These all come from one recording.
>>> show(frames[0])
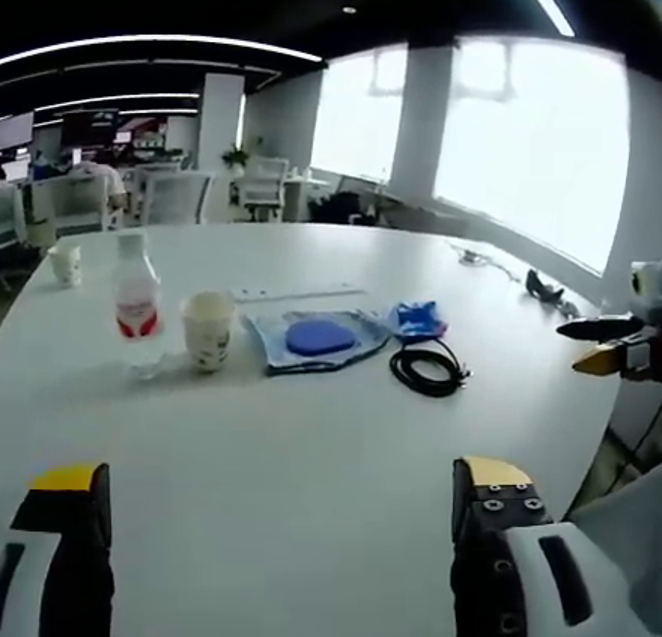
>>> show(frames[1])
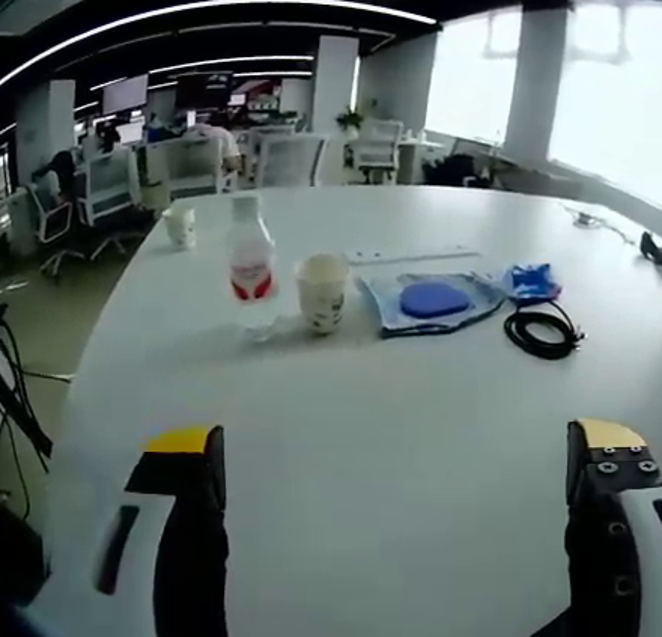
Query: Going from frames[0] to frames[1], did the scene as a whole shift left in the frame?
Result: no
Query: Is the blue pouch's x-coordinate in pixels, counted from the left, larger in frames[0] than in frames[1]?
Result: no
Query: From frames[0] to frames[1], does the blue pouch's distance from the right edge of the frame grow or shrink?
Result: shrink
